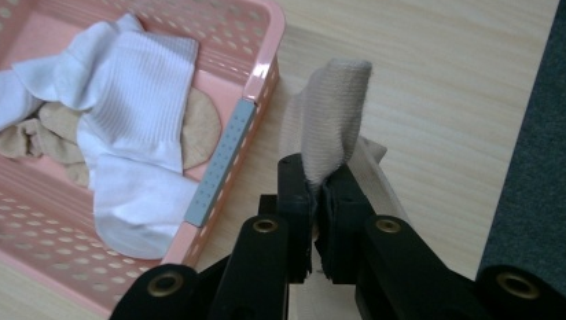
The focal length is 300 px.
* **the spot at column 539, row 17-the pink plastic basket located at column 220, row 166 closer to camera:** pink plastic basket located at column 220, row 166
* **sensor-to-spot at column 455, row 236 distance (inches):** 9.0
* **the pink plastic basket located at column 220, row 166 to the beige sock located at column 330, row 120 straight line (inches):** 3.9
